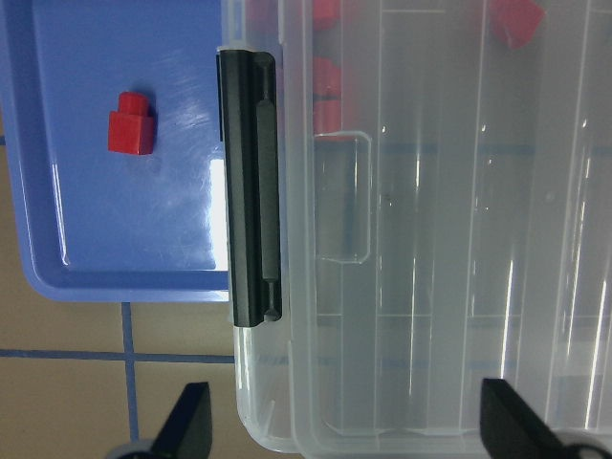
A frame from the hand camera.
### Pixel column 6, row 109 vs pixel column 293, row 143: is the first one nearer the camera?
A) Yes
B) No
B

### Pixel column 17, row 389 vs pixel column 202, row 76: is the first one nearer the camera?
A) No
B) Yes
A

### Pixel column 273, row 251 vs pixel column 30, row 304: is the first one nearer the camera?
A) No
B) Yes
B

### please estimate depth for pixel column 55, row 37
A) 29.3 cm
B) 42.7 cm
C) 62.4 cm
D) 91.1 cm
B

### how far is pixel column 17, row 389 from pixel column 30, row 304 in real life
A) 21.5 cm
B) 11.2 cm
B

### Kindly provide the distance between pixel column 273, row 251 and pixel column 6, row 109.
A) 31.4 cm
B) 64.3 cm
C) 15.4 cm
A

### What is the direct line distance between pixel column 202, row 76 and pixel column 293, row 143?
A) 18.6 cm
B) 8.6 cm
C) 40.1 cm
A

